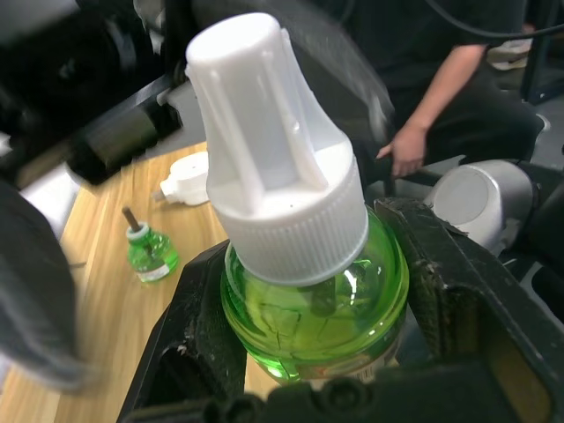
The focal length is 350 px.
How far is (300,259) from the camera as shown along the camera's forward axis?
0.198 feet

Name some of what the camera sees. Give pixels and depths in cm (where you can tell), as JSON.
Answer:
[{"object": "white ribbed cap", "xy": [269, 150], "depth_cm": 5.7}, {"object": "new green liquid bottle", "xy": [313, 300], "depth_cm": 6.6}, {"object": "mosquito repellent heater", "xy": [187, 182], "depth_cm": 41.6}, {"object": "seated person", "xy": [458, 98], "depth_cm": 88.5}, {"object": "spent green bottle", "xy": [148, 252]}]

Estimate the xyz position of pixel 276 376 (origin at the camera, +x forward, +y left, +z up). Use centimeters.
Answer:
(7.5, 0.1, -3.6)

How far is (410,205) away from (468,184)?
0.254 m

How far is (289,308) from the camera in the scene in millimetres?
67

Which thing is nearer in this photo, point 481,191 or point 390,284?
point 390,284

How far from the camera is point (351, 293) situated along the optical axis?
0.220ft

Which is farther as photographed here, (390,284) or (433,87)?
(433,87)

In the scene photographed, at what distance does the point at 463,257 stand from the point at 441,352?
0.018 metres

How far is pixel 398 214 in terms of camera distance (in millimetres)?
78

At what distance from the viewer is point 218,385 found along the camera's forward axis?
2.55 inches

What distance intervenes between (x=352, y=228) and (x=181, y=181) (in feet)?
1.241

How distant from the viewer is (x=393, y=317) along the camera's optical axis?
0.069 m

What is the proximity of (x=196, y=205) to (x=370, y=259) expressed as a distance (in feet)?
1.296

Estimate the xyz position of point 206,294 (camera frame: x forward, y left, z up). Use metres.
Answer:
(0.069, 0.015, -0.017)

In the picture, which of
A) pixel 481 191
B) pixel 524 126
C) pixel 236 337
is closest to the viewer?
pixel 236 337

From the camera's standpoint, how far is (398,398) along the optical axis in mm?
53

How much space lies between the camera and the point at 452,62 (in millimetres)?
844
